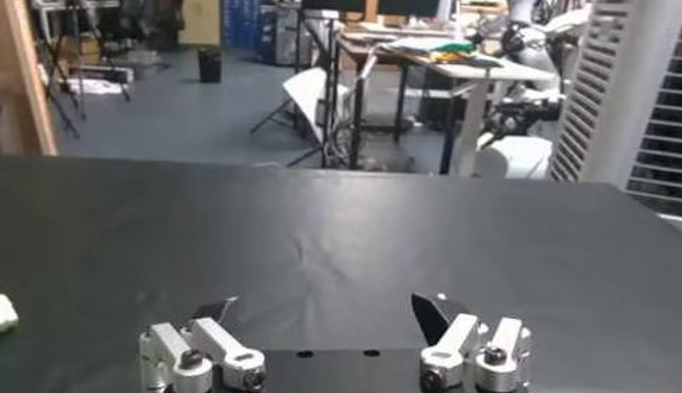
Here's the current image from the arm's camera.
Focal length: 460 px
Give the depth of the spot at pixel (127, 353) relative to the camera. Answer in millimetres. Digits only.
297
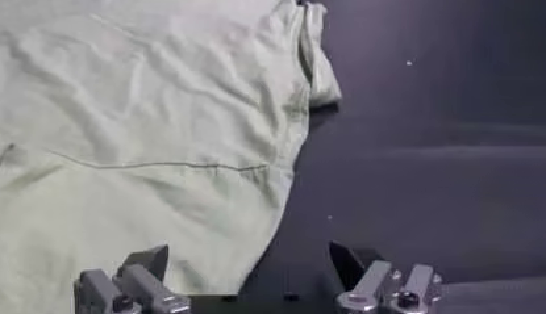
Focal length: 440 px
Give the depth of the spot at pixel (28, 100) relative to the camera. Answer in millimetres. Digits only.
361
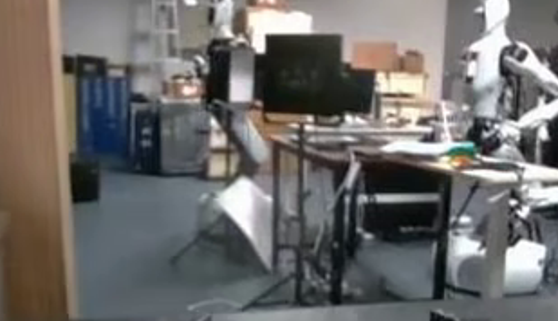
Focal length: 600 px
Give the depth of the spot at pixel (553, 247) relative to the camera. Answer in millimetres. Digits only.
3357
